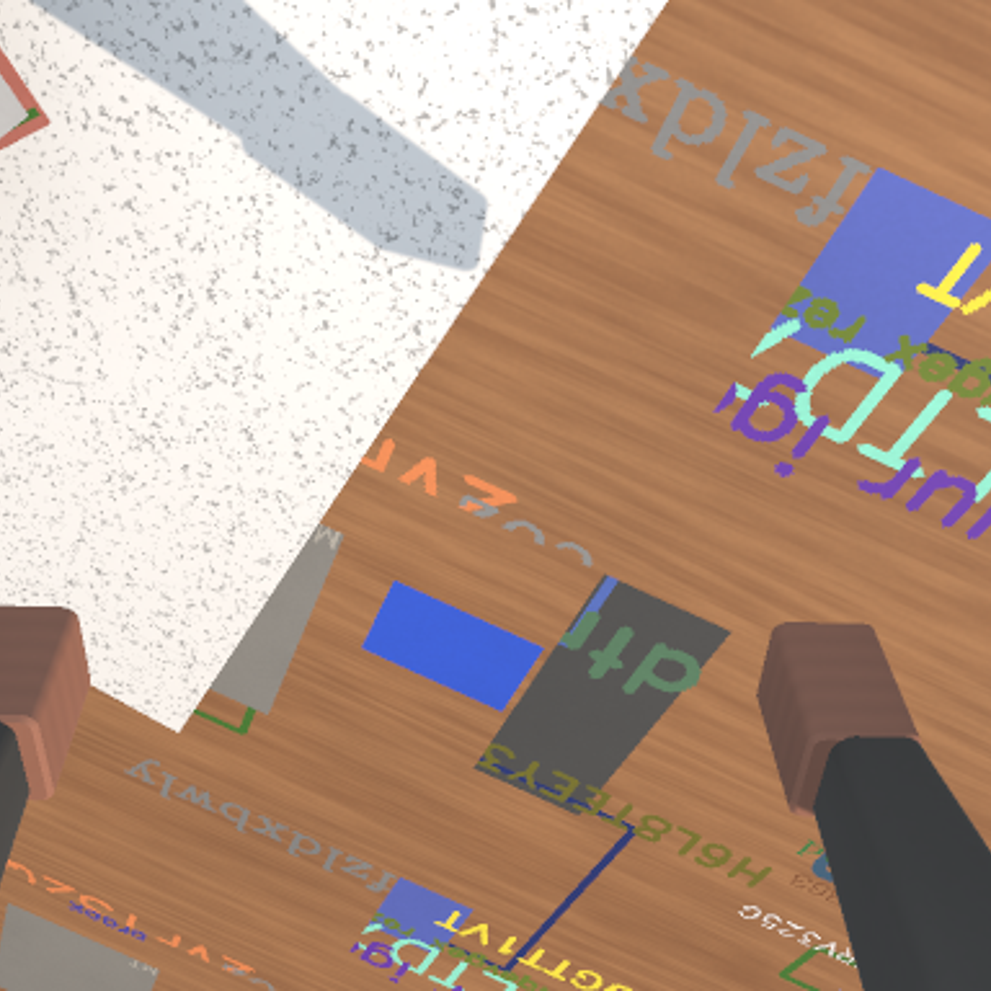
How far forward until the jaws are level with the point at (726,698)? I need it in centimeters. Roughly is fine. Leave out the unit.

4

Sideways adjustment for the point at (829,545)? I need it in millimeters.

53 right

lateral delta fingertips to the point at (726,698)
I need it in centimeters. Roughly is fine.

4 right

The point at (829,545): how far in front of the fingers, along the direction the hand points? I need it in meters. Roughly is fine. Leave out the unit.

0.04

